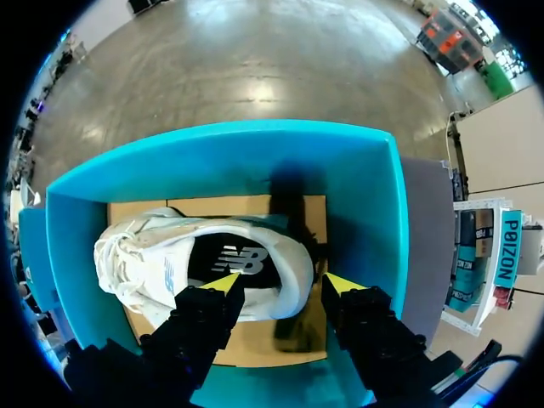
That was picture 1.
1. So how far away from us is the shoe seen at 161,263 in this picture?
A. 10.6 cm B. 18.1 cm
A
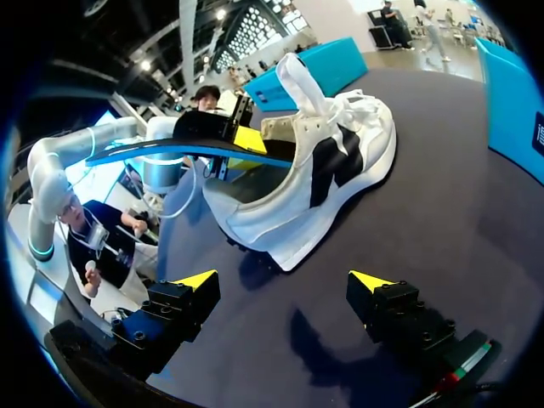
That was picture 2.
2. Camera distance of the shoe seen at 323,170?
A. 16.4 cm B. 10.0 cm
A
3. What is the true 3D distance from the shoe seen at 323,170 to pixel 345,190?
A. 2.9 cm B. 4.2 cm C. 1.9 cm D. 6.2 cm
B
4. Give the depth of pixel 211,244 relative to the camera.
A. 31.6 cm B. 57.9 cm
A
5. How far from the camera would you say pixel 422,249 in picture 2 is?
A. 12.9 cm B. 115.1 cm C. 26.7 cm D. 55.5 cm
A
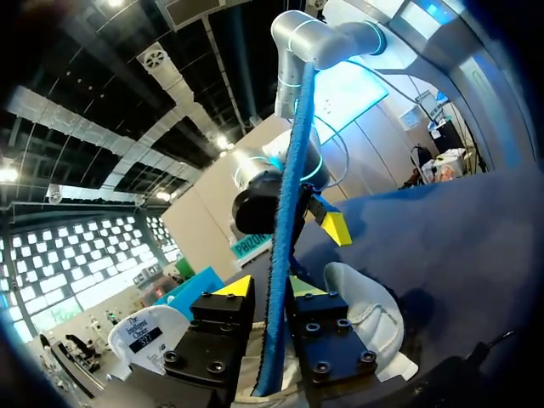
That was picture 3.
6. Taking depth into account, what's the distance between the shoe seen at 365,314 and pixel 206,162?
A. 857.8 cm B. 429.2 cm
A
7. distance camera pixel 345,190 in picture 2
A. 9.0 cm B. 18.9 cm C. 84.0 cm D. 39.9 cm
B
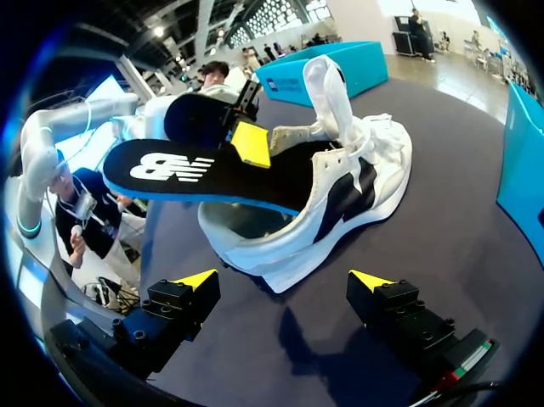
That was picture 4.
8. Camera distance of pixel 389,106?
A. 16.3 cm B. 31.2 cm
B
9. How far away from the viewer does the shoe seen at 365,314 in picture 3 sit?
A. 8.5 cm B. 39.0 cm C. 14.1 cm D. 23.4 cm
A
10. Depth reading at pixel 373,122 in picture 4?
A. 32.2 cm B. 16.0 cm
B
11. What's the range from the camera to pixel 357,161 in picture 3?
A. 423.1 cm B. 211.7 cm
B
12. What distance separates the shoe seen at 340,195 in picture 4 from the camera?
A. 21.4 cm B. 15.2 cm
B
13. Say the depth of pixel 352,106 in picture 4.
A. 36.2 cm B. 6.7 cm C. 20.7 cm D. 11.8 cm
A
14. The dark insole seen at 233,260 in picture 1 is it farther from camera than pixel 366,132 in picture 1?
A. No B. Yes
B
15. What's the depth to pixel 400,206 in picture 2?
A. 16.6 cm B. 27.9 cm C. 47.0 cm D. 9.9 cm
A
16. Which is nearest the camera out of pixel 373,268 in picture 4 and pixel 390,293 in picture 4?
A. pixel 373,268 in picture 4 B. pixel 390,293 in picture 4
B
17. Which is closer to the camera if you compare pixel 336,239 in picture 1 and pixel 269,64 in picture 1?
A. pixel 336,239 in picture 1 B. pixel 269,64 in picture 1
A
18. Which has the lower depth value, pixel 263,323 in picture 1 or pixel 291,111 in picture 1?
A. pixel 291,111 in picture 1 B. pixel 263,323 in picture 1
B
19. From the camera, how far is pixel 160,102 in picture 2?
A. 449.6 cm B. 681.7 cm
A
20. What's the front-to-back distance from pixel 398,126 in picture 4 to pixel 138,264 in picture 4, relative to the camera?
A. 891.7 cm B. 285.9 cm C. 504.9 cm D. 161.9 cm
D
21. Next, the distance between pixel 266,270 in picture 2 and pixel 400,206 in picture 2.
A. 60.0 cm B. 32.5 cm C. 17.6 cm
C
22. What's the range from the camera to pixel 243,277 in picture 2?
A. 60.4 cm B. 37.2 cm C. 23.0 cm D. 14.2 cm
C
